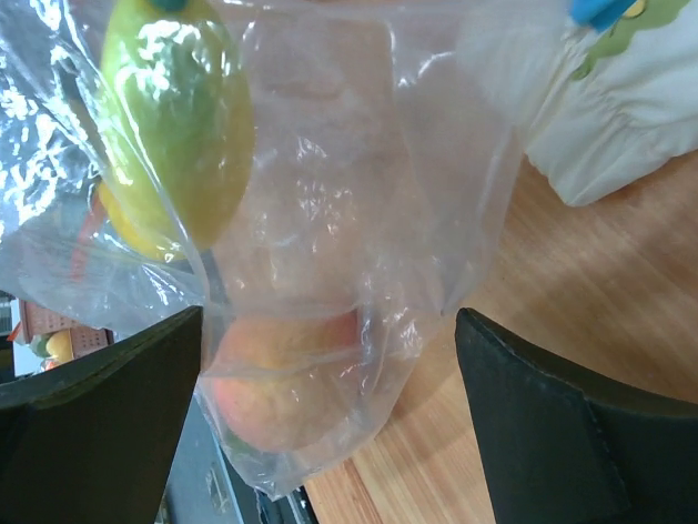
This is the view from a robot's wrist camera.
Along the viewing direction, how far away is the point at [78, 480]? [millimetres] About 77 mm.
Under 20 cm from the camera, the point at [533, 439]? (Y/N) Y.
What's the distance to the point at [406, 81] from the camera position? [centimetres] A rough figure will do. About 17 cm.
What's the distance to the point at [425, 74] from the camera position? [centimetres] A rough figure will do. About 16 cm.
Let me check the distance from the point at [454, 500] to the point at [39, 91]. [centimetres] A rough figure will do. About 25 cm.
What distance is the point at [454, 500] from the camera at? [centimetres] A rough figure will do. About 18 cm.
